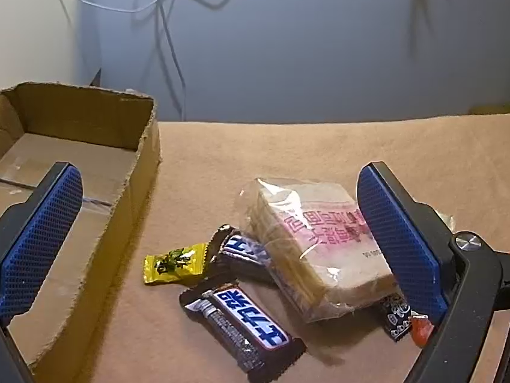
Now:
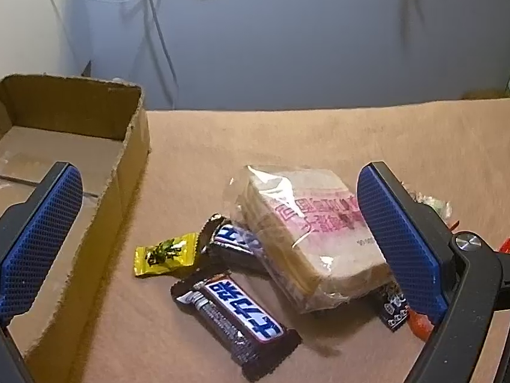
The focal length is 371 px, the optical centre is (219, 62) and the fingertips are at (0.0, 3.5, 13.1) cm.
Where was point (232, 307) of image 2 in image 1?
[239, 315]
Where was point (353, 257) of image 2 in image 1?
[359, 269]
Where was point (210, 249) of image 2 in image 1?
[219, 258]
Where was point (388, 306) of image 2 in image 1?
[391, 317]
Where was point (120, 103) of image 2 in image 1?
[132, 113]
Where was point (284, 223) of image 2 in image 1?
[292, 235]
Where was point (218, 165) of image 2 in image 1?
[227, 175]
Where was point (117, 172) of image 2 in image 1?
[130, 182]
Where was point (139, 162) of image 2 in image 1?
[150, 172]
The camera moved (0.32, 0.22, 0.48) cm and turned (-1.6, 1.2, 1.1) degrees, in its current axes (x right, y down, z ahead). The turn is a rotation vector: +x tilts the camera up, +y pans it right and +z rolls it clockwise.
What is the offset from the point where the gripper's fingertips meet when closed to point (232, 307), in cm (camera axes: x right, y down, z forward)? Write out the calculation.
Match in image 1: (239, 315)
Lens distortion: too large to triangulate
Estimated depth ≈ 18.1 cm
Right of the camera ≈ 0.7 cm
Down from the camera ≈ 14.2 cm
Offset = (right, down, depth) − fingertips = (0.7, 14.2, 18.1) − (0.0, 3.5, 13.1) = (0.7, 10.7, 5.0) cm
Is that point where the fingertips would close? no
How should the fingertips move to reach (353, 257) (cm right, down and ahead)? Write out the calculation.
Match in image 1: (359, 269)
Lens distortion: too large to triangulate
Estimated depth ≈ 17.5 cm
Right of the camera ≈ 7.4 cm
Down from the camera ≈ 10.8 cm
Offset = (right, down, depth) − fingertips = (7.4, 10.8, 17.5) − (0.0, 3.5, 13.1) = (7.4, 7.3, 4.4) cm
Is that point where the fingertips would close? no
